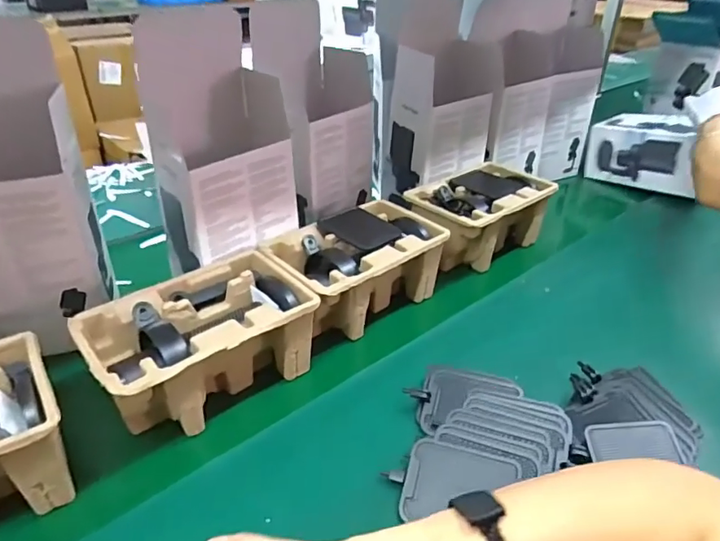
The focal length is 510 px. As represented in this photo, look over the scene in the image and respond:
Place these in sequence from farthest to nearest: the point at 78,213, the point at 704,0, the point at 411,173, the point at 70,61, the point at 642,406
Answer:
the point at 70,61 → the point at 704,0 → the point at 411,173 → the point at 78,213 → the point at 642,406

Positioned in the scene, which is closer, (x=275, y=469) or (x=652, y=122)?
(x=275, y=469)

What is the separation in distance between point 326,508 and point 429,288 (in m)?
0.325

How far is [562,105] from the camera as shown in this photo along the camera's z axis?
1.049m

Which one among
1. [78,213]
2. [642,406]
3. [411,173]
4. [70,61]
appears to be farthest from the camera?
[70,61]

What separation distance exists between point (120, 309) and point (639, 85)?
6.470 feet

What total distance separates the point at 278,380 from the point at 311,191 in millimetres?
292

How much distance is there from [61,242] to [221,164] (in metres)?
0.199

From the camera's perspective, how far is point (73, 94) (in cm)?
178.0

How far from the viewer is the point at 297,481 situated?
0.552 m

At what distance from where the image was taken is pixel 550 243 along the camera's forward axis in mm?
1209

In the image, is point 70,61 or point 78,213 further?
point 70,61

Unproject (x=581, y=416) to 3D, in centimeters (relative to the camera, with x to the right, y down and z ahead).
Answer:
(22.8, 15.0, 52.3)

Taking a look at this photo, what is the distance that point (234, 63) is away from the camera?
67.3 cm

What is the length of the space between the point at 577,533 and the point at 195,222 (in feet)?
1.570

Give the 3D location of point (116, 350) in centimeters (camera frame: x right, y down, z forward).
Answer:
(-26.1, 8.6, 54.6)

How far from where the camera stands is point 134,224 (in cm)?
91.9

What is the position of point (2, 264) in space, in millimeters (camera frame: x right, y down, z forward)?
(-392, -7, 559)

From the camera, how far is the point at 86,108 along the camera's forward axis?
1798 mm

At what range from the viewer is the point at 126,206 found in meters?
0.980

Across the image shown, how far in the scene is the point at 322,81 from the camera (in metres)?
0.842

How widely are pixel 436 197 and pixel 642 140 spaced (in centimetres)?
54.9

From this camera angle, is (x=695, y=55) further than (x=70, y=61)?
No
